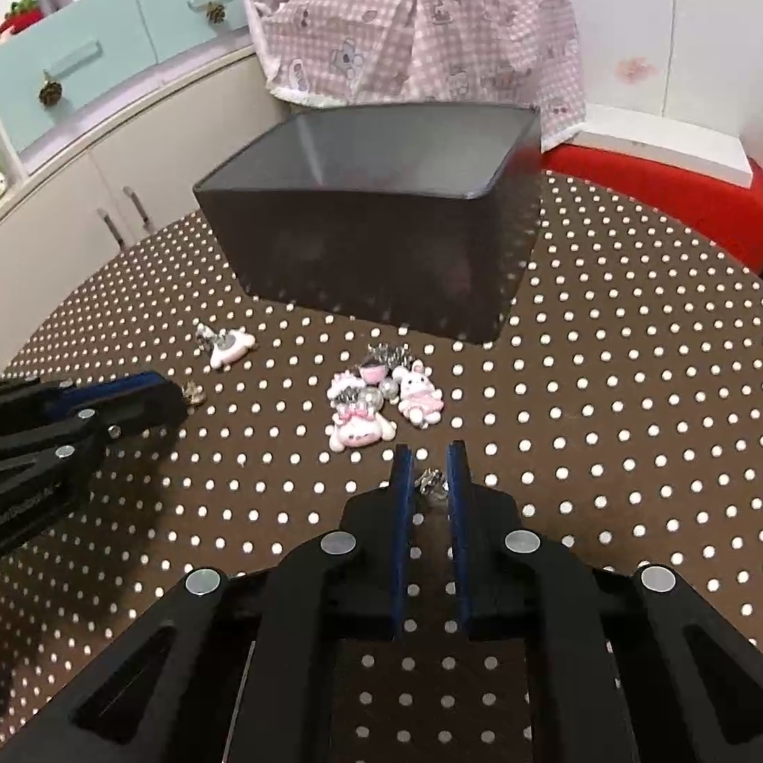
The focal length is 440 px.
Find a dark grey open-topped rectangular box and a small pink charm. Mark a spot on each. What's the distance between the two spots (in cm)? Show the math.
Dark grey open-topped rectangular box: pixel (382, 213), depth ≈ 14.3 cm
Small pink charm: pixel (420, 400), depth ≈ 15.7 cm
Offset in the image plane ≈ 6.6 cm
Depth offset = 15.7 − 14.3 = 1.4 cm
Total distance = √(offset in the image plane² + depth offset²) = √(6.6² + 1.4²) = 6.7 cm
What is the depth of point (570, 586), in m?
0.060
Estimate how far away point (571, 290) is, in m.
0.190
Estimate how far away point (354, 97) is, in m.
0.722
